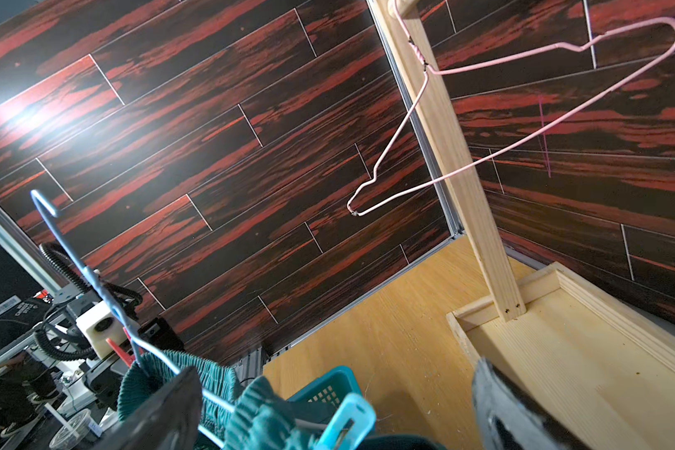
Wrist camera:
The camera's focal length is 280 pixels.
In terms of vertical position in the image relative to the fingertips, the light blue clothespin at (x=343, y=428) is further down.
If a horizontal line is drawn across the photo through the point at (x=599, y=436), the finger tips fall above it.
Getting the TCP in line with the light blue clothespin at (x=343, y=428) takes 0.5 centimetres right and 4.0 centimetres down.
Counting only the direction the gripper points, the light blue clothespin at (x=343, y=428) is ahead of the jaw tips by 0.6 centimetres.
